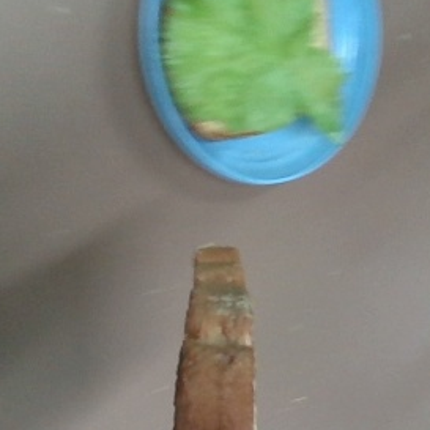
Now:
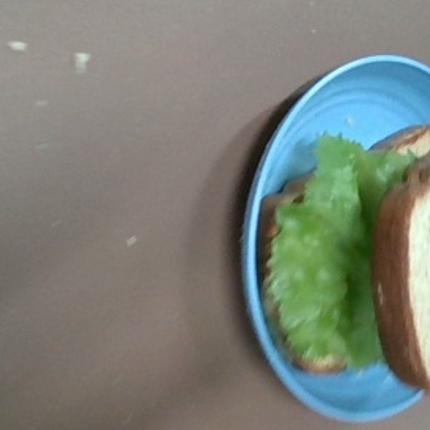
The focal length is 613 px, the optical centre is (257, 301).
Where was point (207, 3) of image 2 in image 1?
out of view
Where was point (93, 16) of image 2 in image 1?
out of view
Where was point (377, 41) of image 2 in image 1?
out of view
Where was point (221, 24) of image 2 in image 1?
out of view
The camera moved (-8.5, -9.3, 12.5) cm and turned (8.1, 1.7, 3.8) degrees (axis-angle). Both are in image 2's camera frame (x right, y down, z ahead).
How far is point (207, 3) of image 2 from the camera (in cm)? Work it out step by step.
In image 1: out of view, so can't triangulate
Estimated depth ≈ 27.9 cm
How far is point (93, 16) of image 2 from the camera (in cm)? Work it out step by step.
In image 1: out of view, so can't triangulate
Estimated depth ≈ 24.9 cm
